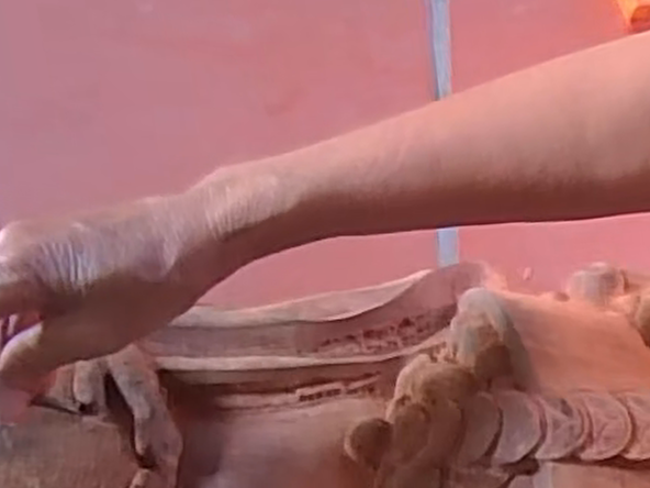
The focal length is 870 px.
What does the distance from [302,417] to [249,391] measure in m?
0.034

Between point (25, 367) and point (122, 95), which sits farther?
point (122, 95)

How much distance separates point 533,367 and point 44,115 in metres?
0.595

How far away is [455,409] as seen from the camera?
43.0 cm

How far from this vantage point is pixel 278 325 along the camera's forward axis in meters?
0.481

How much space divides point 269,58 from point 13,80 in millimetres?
246

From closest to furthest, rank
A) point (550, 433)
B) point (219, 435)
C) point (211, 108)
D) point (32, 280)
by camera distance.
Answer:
point (32, 280)
point (550, 433)
point (219, 435)
point (211, 108)

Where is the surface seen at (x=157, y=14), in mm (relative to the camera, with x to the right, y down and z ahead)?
(-165, -226, 861)

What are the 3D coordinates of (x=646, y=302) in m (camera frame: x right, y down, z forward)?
(0.171, 0.031, 0.458)

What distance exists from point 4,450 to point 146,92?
48.3 cm

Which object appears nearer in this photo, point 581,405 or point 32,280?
point 32,280

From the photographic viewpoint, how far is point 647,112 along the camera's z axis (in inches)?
13.48

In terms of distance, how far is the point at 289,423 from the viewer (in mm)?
472

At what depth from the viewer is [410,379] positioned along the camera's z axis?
0.461 metres

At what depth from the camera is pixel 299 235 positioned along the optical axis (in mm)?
371

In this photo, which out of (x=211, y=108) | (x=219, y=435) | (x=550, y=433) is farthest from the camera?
(x=211, y=108)

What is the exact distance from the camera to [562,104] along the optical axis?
13.77 inches

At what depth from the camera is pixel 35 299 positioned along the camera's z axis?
34.4 cm

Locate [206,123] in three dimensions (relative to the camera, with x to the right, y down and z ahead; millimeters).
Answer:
(-115, -117, 846)

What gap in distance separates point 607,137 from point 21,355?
10.10 inches

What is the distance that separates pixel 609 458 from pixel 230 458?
0.194 meters

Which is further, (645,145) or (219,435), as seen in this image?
(219,435)

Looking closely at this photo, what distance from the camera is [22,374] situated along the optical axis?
0.365 m
